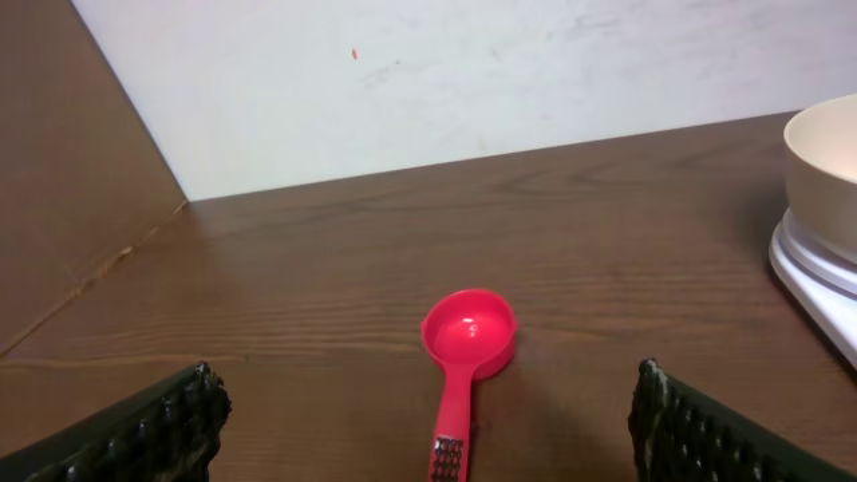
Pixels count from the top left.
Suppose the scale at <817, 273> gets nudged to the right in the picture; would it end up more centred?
no
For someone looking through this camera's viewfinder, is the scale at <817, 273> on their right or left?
right
